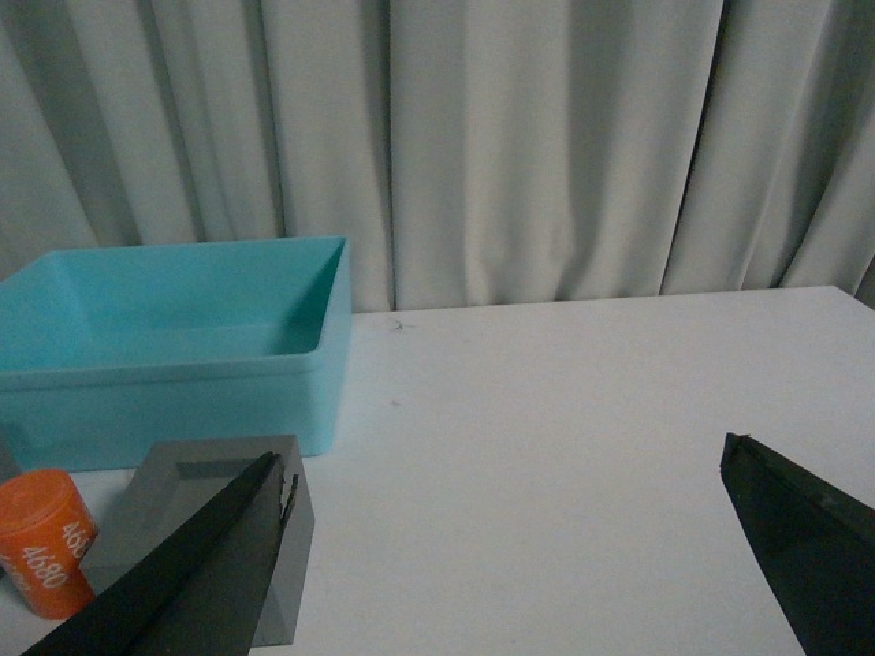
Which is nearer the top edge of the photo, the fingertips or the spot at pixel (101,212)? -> the spot at pixel (101,212)
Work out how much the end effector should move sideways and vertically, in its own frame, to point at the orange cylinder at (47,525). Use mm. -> 221 to the left, then 167 down
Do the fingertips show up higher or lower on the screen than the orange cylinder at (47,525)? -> higher
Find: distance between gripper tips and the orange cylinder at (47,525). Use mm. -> 304
